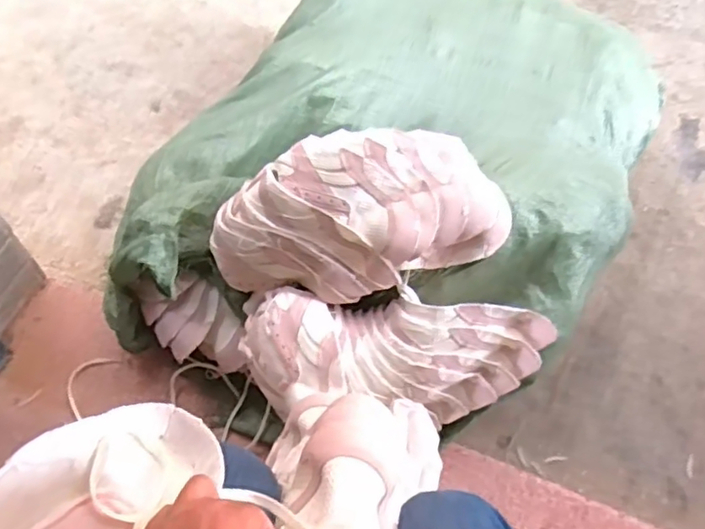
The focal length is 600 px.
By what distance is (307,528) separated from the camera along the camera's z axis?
1.360ft

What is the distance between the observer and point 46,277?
1.04m

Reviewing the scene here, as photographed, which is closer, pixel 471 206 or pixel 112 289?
pixel 471 206

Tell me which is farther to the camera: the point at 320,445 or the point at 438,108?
the point at 438,108

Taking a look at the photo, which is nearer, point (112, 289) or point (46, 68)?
point (112, 289)

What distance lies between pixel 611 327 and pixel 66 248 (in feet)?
3.30

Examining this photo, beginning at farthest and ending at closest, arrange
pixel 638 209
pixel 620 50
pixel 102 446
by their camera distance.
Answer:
pixel 638 209 → pixel 620 50 → pixel 102 446

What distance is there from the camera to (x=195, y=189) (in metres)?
0.85

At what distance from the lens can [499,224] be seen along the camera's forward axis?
2.594 ft

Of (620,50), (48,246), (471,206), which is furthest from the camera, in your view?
(48,246)

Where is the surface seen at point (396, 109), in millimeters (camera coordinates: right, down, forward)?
(69, -243, 945)

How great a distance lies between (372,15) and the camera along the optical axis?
103.8 centimetres

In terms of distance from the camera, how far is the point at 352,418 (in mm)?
506

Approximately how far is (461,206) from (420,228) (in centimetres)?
6.5

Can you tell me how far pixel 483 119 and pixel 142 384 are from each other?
2.189ft

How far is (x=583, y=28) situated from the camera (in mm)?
1021

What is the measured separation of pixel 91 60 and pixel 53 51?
0.10m

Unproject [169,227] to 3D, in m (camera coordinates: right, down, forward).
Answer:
(-0.243, -0.050, 0.800)

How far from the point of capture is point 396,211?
0.73m

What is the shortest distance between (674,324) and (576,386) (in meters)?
0.24

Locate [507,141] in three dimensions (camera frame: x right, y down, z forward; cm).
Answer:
(22.9, -18.1, 89.0)

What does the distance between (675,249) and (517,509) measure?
0.65 metres

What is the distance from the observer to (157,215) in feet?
2.62
